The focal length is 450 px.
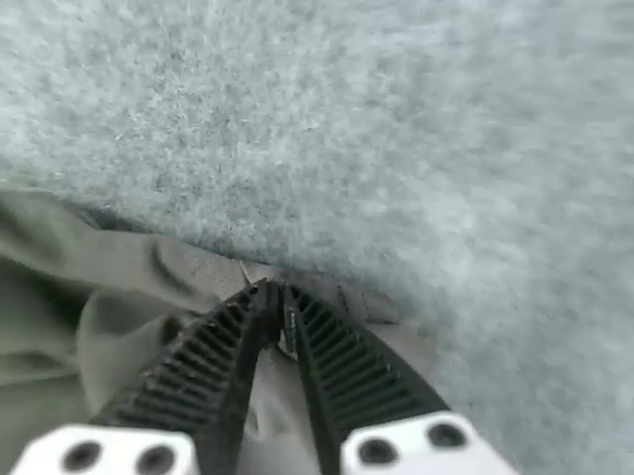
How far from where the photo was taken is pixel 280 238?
0.17 metres

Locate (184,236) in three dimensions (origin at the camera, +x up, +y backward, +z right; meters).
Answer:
(-0.002, -0.166, -0.047)

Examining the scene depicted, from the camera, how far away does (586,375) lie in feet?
0.62

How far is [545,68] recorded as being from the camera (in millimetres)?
145

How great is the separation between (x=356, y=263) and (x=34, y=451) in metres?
0.12

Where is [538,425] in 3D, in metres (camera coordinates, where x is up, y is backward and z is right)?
(-0.085, -0.197, 0.099)

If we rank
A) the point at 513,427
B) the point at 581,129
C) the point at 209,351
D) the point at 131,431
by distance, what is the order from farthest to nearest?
1. the point at 513,427
2. the point at 581,129
3. the point at 209,351
4. the point at 131,431

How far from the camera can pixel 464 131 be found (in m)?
0.15

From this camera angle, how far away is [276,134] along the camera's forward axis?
0.505 ft

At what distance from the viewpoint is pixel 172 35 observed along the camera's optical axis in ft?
0.47

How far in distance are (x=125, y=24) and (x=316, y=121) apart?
0.222 feet

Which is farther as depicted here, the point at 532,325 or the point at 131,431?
the point at 532,325

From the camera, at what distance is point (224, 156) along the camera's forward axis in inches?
6.20

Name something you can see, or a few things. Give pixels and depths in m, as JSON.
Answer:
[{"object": "shirt", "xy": [98, 298], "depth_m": 0.156}]

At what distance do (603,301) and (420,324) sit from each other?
0.07 meters

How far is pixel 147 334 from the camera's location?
0.15 metres

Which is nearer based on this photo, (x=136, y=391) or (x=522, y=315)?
(x=136, y=391)

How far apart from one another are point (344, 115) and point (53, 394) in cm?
14.0
